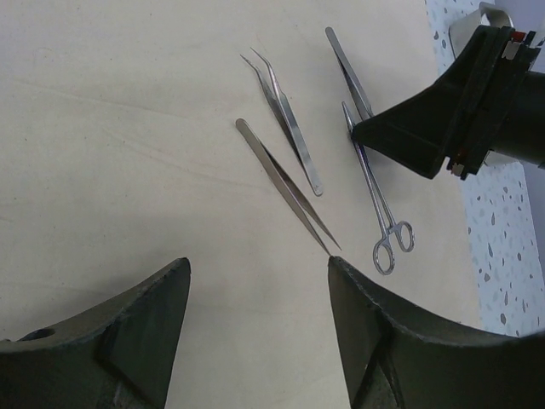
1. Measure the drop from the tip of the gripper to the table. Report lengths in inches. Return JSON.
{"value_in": 2.3}
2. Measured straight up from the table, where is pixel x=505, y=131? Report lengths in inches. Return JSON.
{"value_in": 4.5}
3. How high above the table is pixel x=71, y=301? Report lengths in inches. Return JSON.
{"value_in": 0.0}
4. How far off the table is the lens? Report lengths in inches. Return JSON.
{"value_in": 7.2}
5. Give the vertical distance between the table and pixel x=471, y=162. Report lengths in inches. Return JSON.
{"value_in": 3.7}
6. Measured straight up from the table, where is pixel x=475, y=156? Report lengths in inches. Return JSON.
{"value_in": 3.8}
